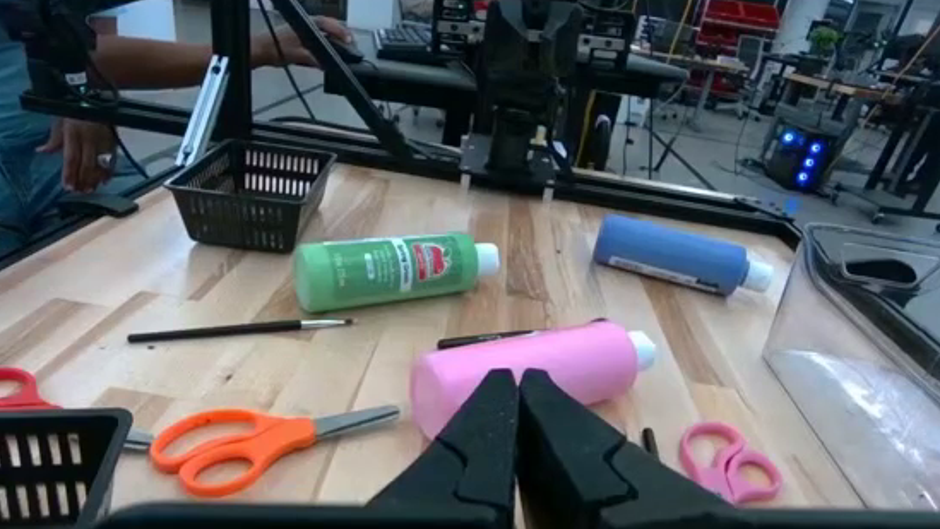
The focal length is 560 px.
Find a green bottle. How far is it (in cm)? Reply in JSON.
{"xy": [370, 271], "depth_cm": 39.6}
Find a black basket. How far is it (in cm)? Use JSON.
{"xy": [12, 469], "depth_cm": 22.0}
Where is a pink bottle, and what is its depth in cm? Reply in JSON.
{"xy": [591, 355], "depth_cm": 33.3}
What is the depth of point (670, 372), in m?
0.41
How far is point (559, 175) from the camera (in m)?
0.74
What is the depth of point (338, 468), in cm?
28.2
